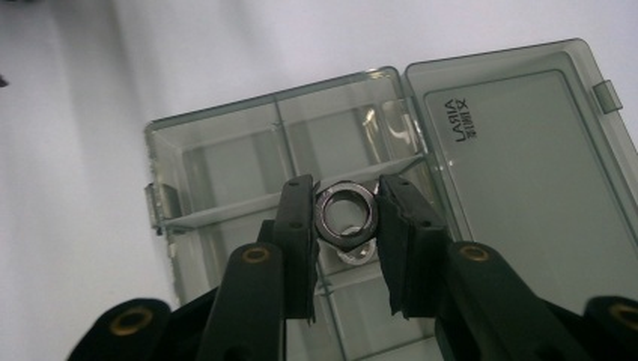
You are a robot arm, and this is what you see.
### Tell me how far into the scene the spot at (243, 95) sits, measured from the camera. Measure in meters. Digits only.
0.206

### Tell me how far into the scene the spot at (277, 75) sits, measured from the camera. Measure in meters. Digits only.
0.210

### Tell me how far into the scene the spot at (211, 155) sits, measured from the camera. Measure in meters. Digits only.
0.198

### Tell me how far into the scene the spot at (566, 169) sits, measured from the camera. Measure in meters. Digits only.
0.207

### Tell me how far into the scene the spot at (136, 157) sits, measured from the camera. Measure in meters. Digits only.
0.196

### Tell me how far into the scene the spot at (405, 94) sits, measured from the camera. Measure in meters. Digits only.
0.172

